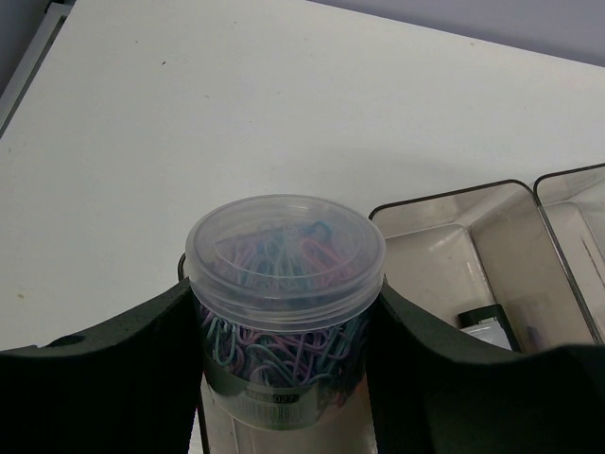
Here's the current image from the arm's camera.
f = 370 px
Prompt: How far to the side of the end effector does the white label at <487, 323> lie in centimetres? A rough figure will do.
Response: It's 10 cm to the right.

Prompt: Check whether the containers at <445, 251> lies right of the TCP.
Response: Yes.

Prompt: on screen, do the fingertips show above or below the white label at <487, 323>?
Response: In the frame, the fingertips are above the white label at <487, 323>.

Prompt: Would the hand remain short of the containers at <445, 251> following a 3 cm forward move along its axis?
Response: Yes.

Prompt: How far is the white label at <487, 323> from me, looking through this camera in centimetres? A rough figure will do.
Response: Looks like 19 cm.

